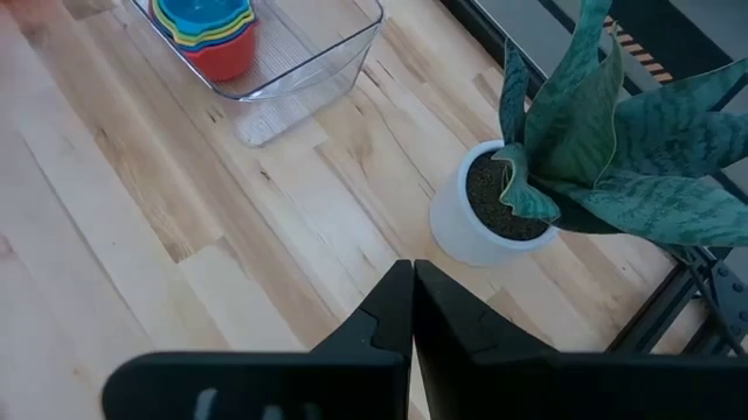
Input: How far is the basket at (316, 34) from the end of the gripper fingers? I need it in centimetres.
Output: ~38.3 centimeters
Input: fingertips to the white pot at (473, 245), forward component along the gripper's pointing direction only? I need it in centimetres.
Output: ~18.8 centimeters
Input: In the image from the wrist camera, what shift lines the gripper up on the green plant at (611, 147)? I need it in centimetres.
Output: 10.2 centimeters right; 2.1 centimeters up
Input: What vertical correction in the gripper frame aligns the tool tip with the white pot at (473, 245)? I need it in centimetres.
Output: 8.0 centimeters down
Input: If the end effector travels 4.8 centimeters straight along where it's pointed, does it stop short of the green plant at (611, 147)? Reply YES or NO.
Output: YES
